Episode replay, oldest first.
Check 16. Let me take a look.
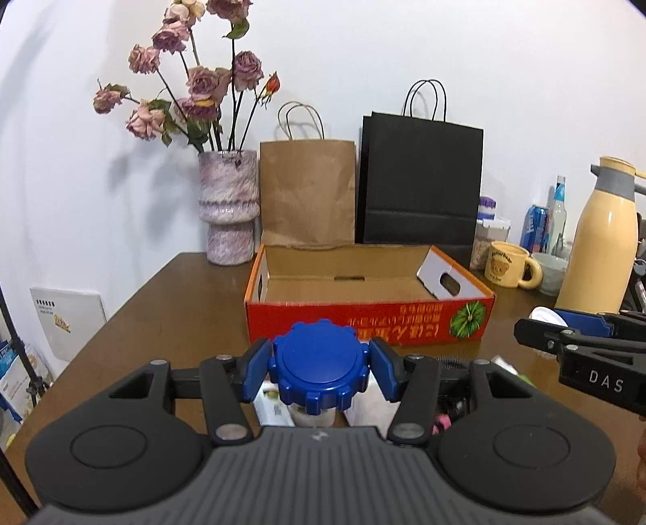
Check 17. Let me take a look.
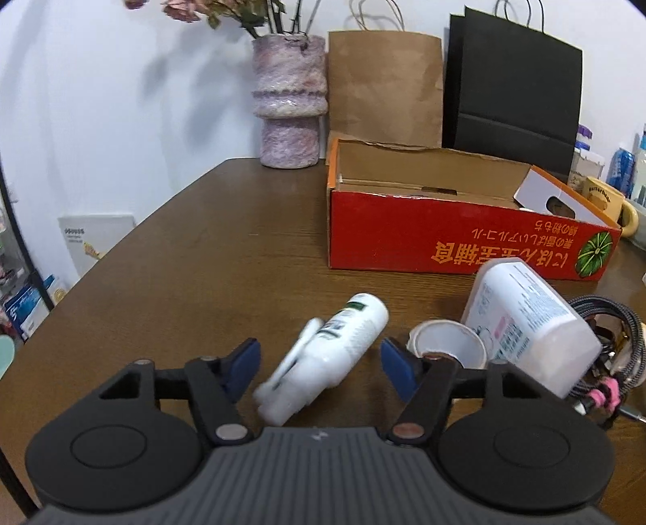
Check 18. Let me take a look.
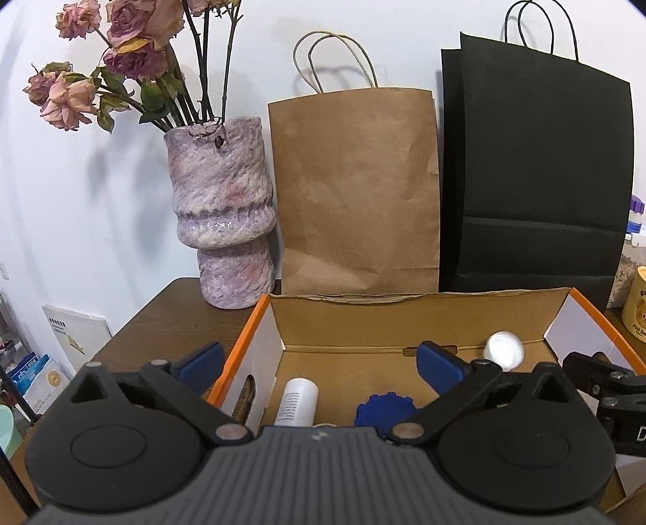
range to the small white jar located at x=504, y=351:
23.6 centimetres.
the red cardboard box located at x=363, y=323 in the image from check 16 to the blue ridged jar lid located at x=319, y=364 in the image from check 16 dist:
22.7 centimetres.
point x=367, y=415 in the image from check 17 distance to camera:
14.5 centimetres.
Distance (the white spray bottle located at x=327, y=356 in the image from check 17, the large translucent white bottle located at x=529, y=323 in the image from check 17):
9.9 centimetres.
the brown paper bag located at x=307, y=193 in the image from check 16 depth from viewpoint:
62.6 centimetres.
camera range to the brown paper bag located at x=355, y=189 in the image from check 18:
34.3 centimetres.
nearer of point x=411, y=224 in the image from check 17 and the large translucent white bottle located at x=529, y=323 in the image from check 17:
The large translucent white bottle located at x=529, y=323 in the image from check 17.
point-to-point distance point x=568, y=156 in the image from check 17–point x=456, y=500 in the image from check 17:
61.5 centimetres.
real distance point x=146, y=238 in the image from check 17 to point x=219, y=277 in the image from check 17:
13.9 centimetres.
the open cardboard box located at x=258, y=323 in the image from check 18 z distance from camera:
24.8 centimetres.
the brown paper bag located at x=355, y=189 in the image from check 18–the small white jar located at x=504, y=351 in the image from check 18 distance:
23.7 centimetres.
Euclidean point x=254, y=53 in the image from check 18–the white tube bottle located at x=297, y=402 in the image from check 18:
43.3 centimetres.
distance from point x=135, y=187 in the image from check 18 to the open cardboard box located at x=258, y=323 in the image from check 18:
41.4 centimetres.
